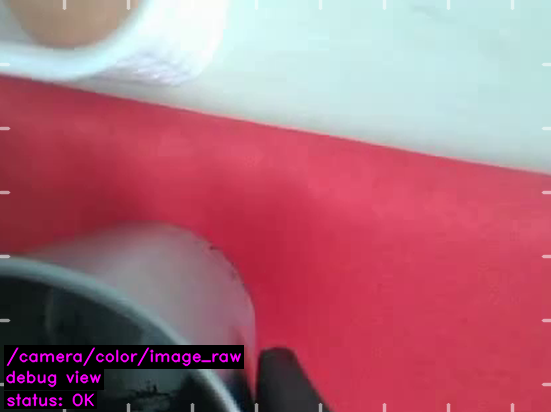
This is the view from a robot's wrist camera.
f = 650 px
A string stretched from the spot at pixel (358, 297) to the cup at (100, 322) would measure 6.9 cm.
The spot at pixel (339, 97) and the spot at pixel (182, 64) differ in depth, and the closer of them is the spot at pixel (182, 64).
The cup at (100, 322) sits 16.7 cm from the camera.
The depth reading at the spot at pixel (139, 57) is 11.1 cm.
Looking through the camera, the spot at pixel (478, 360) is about 17.8 cm away.
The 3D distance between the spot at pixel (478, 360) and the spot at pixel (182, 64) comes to 11.0 cm.
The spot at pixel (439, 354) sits 17.9 cm from the camera.
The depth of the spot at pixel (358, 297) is 17.9 cm.
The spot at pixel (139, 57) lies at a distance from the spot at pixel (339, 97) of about 8.9 cm.
